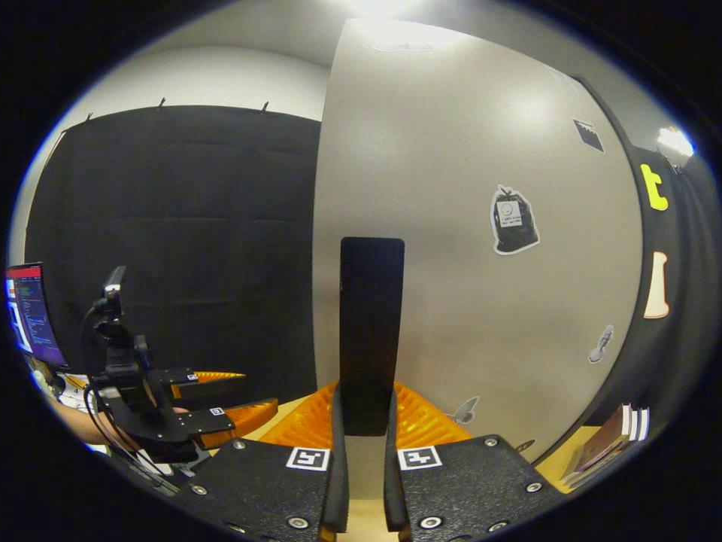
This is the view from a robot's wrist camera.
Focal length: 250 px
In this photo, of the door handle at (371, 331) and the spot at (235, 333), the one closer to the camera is the door handle at (371, 331).
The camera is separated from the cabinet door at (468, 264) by 14.4 cm.
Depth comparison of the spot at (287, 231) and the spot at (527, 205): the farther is the spot at (287, 231).
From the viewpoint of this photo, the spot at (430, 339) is 15.5 cm away.
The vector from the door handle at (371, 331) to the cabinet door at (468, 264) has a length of 7.9 cm.
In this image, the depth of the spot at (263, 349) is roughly 65.3 cm.
